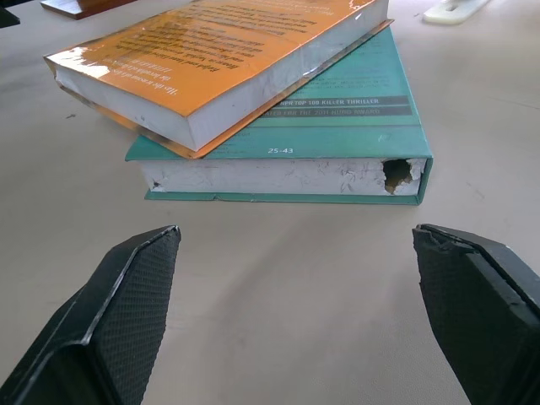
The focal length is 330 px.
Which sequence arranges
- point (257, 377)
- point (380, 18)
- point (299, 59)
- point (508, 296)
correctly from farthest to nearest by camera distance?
point (380, 18), point (299, 59), point (257, 377), point (508, 296)

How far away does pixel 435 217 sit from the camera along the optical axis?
15.3 cm

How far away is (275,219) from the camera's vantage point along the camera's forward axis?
0.166 meters

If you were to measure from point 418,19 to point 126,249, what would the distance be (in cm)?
38.8

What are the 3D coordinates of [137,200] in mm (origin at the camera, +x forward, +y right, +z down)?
(193, -74, -2)

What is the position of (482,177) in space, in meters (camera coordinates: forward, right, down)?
(0.167, 0.111, -0.013)

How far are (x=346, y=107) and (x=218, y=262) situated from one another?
11.2 cm

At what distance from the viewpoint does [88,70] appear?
0.698 feet

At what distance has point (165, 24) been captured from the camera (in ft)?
0.893

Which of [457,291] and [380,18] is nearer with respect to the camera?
[457,291]

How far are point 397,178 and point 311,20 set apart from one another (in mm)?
143

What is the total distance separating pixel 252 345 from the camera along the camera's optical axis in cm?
12.0

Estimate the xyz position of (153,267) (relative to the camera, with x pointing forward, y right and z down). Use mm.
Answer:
(80, -27, 15)

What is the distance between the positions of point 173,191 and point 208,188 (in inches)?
0.88

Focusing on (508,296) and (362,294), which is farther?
(362,294)

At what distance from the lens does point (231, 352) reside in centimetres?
12.0

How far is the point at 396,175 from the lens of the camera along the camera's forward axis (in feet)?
0.515

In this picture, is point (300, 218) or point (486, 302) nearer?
point (486, 302)

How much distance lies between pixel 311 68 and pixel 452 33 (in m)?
0.186

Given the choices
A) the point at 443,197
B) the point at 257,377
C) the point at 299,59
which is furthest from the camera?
the point at 299,59

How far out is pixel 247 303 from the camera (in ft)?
0.436

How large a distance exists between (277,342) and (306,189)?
8.2 cm

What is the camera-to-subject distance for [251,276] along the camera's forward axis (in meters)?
0.142
